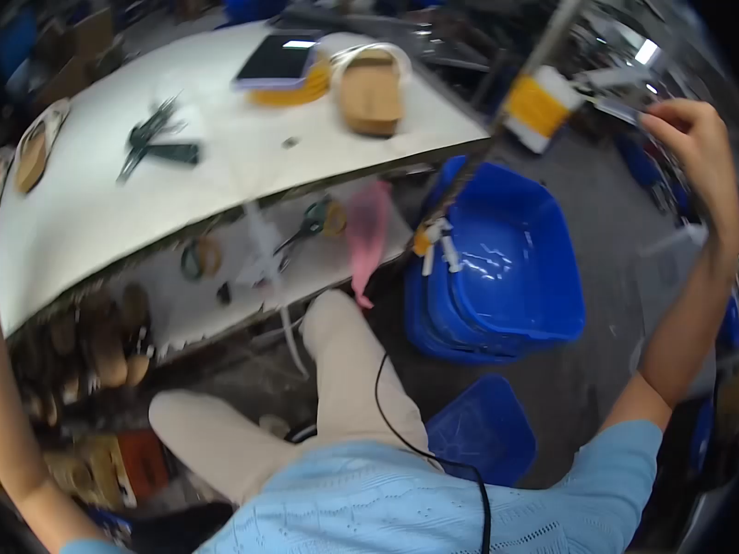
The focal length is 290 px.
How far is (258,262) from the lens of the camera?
61.1cm

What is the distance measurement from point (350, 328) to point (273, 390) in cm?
58.4

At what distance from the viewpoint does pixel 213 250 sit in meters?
0.606

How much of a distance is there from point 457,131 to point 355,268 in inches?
15.23

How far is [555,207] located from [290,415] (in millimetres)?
1249

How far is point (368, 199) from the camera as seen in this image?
28.06 inches

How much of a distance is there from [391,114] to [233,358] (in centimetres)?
91.0

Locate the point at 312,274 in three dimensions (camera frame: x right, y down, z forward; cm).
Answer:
(-13.0, -0.7, 64.3)

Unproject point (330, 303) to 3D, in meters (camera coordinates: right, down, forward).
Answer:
(-0.081, 0.056, 0.588)

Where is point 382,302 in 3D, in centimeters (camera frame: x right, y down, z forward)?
(4.4, 8.6, 97.5)

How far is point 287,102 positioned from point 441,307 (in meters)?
0.609

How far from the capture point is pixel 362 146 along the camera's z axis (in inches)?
11.11

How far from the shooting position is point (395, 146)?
29.0 centimetres

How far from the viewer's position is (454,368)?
1.108m

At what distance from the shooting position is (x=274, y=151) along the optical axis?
0.254 metres

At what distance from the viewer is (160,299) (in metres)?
0.542

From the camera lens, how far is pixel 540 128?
270mm
